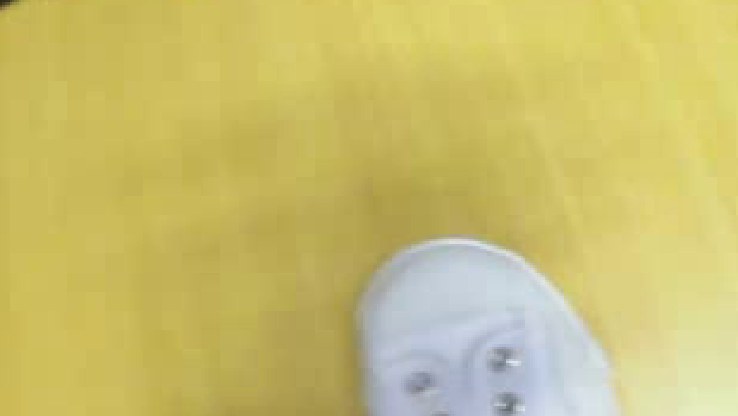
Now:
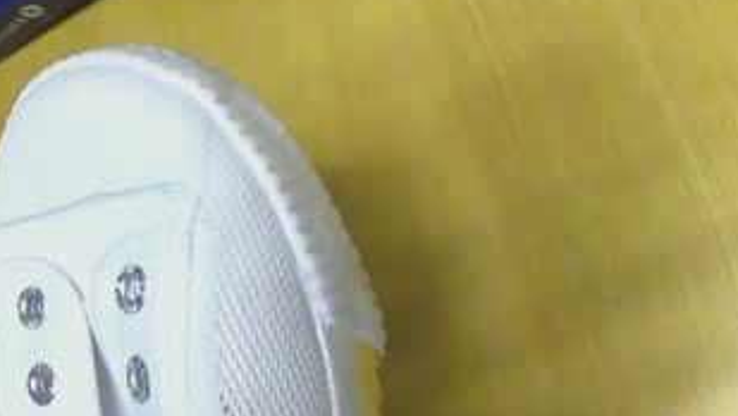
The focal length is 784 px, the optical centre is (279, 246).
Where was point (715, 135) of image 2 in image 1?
[588, 172]
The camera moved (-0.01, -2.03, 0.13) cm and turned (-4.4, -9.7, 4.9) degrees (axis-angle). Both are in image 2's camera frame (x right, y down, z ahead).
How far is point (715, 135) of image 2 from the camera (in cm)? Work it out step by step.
Match in image 1: (588, 172)
Lens distortion: too large to triangulate
Estimated depth ≈ 27.7 cm
